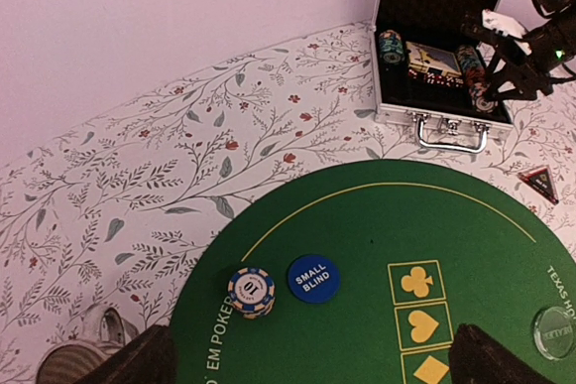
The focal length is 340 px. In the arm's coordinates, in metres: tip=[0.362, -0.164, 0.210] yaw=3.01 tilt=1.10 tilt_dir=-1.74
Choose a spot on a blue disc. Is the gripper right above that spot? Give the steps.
Blue disc: pixel (313, 275)
Going straight down, the gripper lands at: (298, 380)
Error right in the image ≈ 0.013 m
Error up in the image ≈ 0.099 m
Image right, in the arm's axes = (cos(yaw), sin(yaw)) = (cos(3.01), sin(3.01)) = (-0.991, 0.131)
Image up, in the arm's axes = (-sin(yaw), cos(yaw)) = (-0.131, -0.991)
Move = error right × image right + error up × image up = 0.013 × (-0.991, 0.131) + 0.099 × (-0.131, -0.991) = (-0.026, -0.096) m
Goal = tip + move = (0.362, -0.164) + (-0.026, -0.096) = (0.336, -0.260) m
Distance to move = √((-0.026)² + (-0.096)²) = 0.099 m
Lined up (within 0.02 m)? 0.099 ≥ 0.02, so no
